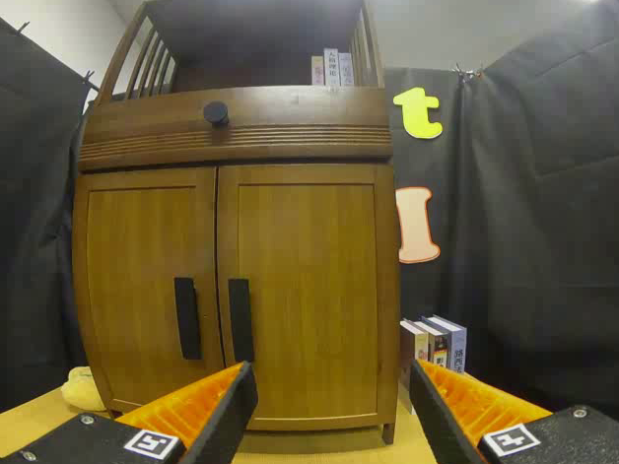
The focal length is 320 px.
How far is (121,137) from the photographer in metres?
0.457

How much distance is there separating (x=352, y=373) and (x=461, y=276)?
0.831 metres

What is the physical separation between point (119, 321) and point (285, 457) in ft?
1.410

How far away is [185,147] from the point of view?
467 millimetres

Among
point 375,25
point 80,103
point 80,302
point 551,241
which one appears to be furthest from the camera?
point 80,103

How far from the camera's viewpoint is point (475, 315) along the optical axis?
0.978 metres

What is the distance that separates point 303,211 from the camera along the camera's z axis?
0.473m

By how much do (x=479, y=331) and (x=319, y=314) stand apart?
78.4 centimetres

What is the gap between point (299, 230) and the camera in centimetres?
47.1

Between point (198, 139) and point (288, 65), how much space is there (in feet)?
1.692

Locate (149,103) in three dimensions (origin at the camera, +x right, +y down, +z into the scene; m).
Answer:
(-0.289, -0.253, 0.467)

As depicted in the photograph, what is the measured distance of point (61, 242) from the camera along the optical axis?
0.823 metres

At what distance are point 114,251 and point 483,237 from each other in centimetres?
107.6

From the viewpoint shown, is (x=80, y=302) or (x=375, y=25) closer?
(x=80, y=302)

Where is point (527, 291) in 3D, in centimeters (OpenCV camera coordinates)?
(63.8, 20.4, 75.7)

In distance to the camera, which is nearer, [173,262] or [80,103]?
[173,262]

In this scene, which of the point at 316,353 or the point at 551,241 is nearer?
the point at 316,353

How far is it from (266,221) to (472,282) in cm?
89.2

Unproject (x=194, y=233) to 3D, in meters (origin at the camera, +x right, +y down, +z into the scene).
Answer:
(-0.176, 0.004, 0.463)

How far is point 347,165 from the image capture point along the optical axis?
481 millimetres

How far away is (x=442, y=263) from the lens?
1.158m

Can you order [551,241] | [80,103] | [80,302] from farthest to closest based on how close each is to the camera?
1. [80,103]
2. [551,241]
3. [80,302]

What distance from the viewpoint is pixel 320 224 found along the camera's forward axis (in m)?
0.473
